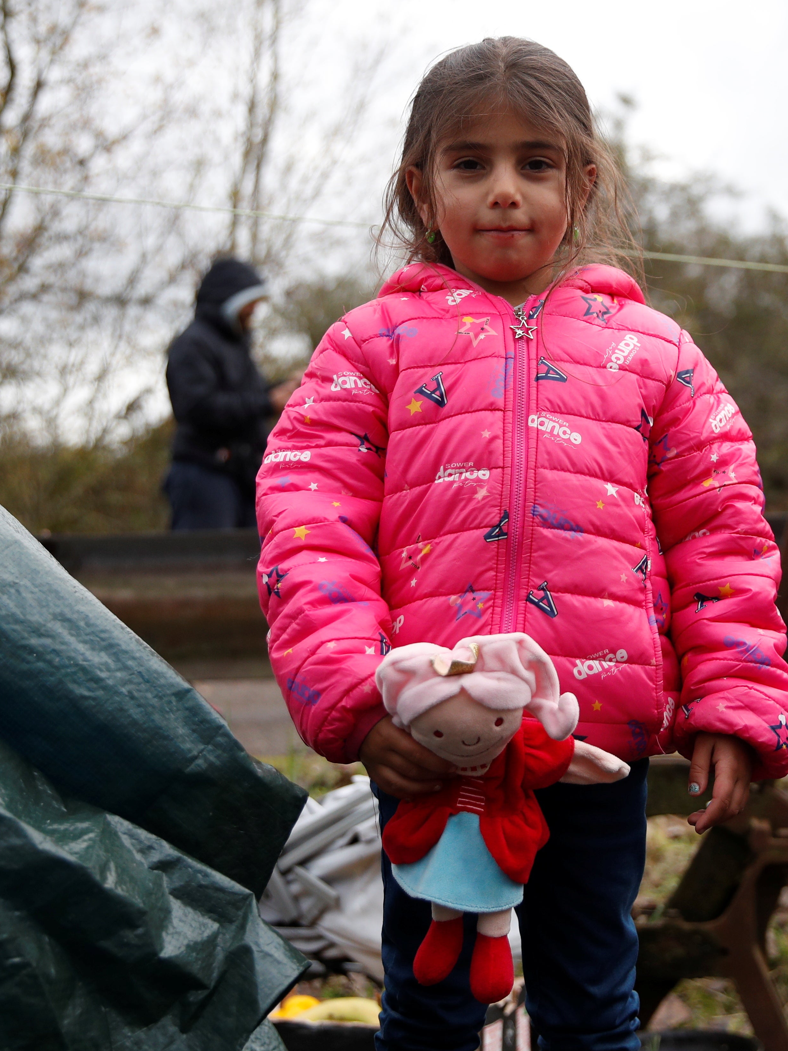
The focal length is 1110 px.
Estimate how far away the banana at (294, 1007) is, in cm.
205.1
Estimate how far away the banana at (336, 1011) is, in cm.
202.0
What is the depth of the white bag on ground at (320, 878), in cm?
212.9
